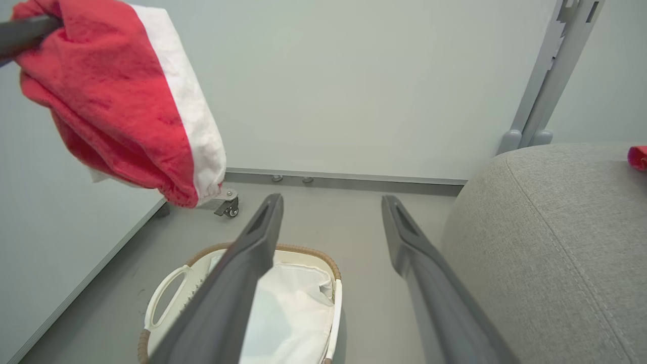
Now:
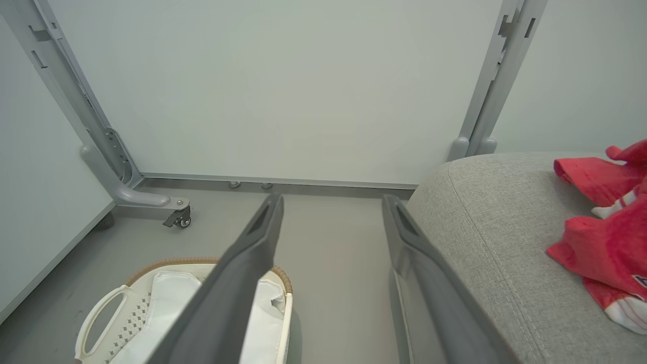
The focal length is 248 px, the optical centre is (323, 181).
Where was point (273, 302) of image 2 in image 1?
[321, 288]
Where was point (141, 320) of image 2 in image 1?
hidden
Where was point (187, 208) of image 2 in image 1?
[235, 199]
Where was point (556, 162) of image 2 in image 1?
[632, 149]
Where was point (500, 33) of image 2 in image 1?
[559, 19]
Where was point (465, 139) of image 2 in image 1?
[517, 132]
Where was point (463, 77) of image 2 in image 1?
[517, 66]
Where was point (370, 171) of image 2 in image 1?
[413, 165]
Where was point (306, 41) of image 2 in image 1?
[353, 35]
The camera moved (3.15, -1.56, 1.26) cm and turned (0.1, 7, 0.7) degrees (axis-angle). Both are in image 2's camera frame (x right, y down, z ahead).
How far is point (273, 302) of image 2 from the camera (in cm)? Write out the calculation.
Same point in image 1: (321, 288)
Lens distortion: small
Without the rotation = (321, 288) rotated by (-0.1, -7, -0.7) degrees = (292, 290)
Parallax in x = 292 − 273 = 19 px
Pixels from centre = 292 − 323 = -31 px
Depth = (focal length × move right − pixels from centre × move ahead) ÷ parallax = (248 × 3.15 − (-31) × 1.26) ÷ 19 = (781.2 − (-39.06)) ÷ 19 = 820.26 ÷ 19 = 43.2 cm
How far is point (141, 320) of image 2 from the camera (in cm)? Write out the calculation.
Same point in image 1: hidden, so can't triangulate
Depth ≈ 43.2 cm
